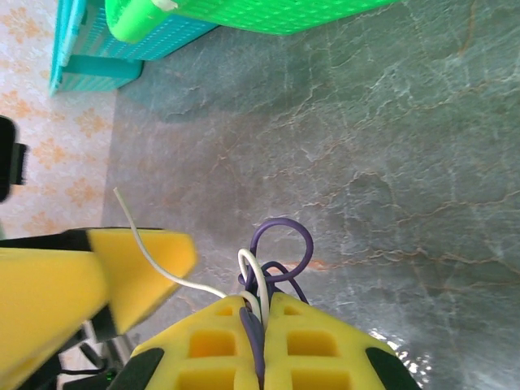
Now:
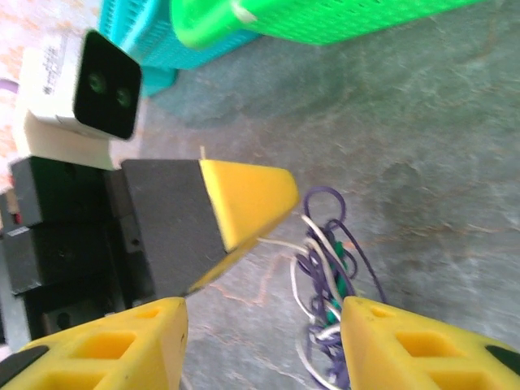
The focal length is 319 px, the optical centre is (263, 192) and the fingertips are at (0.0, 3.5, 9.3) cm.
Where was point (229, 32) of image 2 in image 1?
[158, 22]
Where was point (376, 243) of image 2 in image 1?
[343, 265]
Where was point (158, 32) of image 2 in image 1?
[103, 22]
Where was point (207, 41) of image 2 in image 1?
[135, 33]
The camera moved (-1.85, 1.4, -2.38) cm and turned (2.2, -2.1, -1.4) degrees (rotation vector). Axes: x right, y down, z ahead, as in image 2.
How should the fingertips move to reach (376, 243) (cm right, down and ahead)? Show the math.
Match in image 1: (343, 265)
Lens distortion: small
With the camera's turn undone = (343, 265) rotated by (-2.2, 2.1, 1.4) degrees = (354, 281)
Parallax in y = 281 - 243 = 38 px
Pixels from centre = 281 - 192 = 89 px
Depth = (focal length × move down - pixels from centre × move ahead) / parallax = (319 × 1.4 - 89 × (-2.38)) / 38 = (446.6 - (-211.82)) / 38 = 658.42 / 38 = 17.3 cm
Right of the camera = (x - centre x) × depth / focal length = (376 - 263) × 17.3 / 319 = 6.1 cm
Down from the camera = (y - centre y) × depth / focal length = (243 - 192) × 17.3 / 319 = 2.8 cm
From the fingertips = (right, down, depth) - fingertips = (6.1, 2.8, 17.3) - (0.0, 3.5, 9.3) = (6.1, -0.7, 8.0) cm
Between the fingers? no
